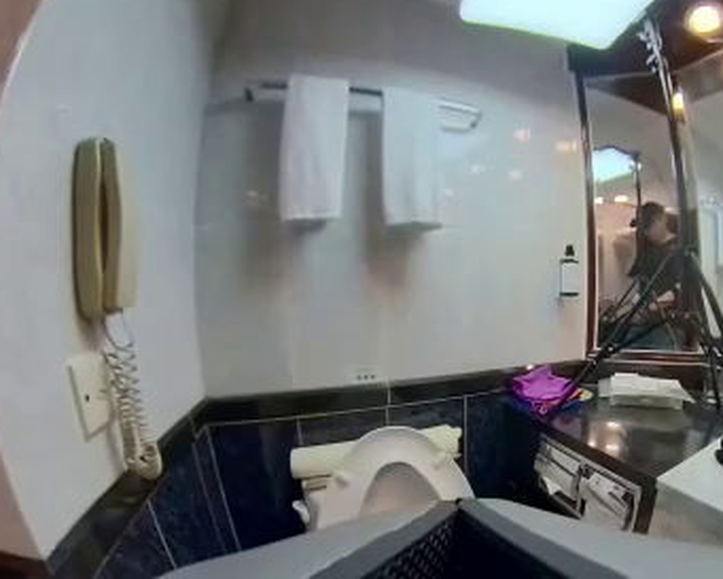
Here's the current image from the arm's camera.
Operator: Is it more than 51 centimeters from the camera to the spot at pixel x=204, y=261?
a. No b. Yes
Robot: b
